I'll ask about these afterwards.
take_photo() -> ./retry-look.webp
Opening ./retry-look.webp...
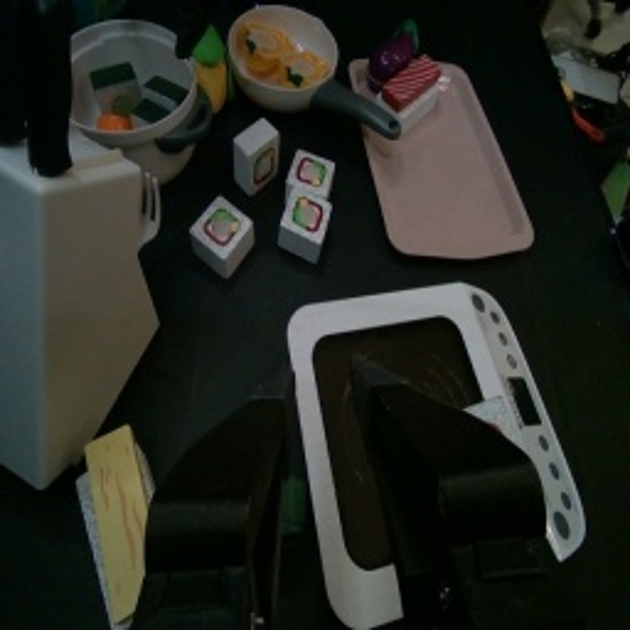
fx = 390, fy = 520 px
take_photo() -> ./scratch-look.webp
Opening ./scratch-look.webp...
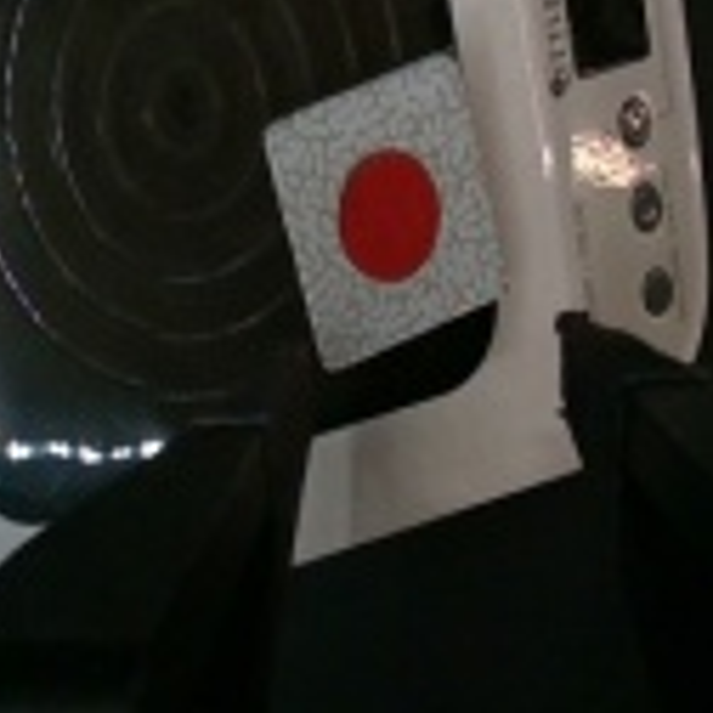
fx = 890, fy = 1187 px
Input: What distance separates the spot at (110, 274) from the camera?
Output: 189 millimetres
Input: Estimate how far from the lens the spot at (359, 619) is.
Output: 214 millimetres
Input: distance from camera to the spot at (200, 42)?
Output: 182 millimetres
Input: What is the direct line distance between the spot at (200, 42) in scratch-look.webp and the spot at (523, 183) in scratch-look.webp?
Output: 72 millimetres
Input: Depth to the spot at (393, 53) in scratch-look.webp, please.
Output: 185 millimetres
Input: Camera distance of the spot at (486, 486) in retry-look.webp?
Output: 72 millimetres
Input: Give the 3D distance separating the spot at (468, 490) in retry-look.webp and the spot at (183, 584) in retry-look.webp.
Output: 54 millimetres
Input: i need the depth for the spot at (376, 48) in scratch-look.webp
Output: 184 millimetres
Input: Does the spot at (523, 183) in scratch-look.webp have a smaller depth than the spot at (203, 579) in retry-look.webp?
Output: No
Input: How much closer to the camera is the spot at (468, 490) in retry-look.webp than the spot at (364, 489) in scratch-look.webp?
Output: 125 millimetres
